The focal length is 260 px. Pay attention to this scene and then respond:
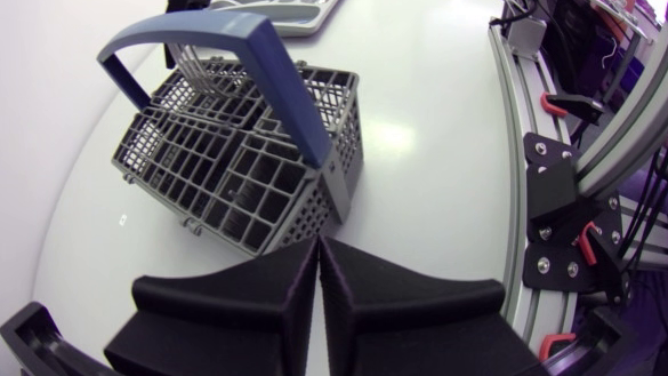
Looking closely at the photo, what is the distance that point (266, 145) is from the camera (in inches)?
6.46

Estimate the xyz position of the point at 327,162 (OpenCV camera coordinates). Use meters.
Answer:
(-0.004, -0.016, 0.162)

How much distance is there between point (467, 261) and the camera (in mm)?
222

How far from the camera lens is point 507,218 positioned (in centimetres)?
23.0

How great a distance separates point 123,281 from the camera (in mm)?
264

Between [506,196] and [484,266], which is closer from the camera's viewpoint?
[484,266]

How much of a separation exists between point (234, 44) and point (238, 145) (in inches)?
4.18

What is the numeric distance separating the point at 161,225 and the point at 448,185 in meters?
0.361

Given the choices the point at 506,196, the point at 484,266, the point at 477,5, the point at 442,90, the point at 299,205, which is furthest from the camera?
the point at 477,5

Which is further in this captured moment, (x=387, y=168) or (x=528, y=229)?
(x=387, y=168)

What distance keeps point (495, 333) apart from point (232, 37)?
116mm

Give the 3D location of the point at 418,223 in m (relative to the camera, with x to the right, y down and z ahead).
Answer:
(0.084, 0.036, 0.247)

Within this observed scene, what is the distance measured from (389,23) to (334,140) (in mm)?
365

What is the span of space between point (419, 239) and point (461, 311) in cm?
21.2

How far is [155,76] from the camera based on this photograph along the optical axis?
47.5 centimetres

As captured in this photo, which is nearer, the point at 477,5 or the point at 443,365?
the point at 443,365

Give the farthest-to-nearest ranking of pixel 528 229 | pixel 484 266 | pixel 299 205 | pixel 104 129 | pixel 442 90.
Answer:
pixel 104 129
pixel 442 90
pixel 484 266
pixel 528 229
pixel 299 205

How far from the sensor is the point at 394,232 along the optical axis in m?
0.248

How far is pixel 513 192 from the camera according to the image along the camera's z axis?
23.1 centimetres

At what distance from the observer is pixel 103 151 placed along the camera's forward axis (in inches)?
15.72

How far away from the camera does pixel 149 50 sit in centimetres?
56.7

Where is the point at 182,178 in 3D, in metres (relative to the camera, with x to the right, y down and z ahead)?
(-0.112, -0.006, 0.168)

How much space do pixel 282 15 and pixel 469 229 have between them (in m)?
0.503
